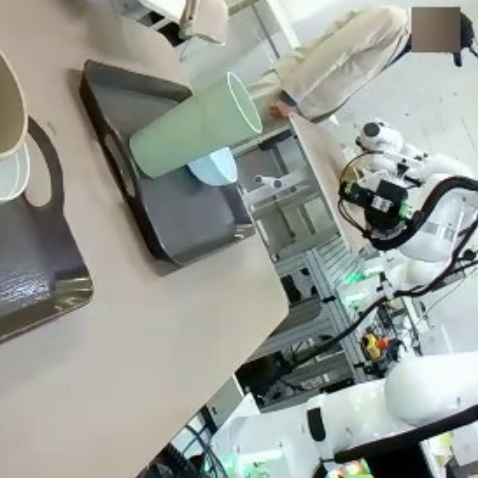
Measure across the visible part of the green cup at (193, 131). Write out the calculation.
Physical span ≈ 7.3 cm
Opposite edges: (180, 104), (206, 155)
Apparent span = √((206 − 180)² + (155 − 104)²) = 57 px
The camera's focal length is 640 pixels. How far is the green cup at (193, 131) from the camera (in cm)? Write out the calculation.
Distance = focal length × physical span / apparent span = 640 × 7.3 / 57 = 82.0 cm
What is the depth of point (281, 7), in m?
3.768
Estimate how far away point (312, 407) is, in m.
1.052
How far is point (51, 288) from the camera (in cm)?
55.6
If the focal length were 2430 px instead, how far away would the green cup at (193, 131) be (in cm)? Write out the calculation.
Distance = focal length × physical span / apparent span = 2430 × 7.3 / 57 = 311.2 cm
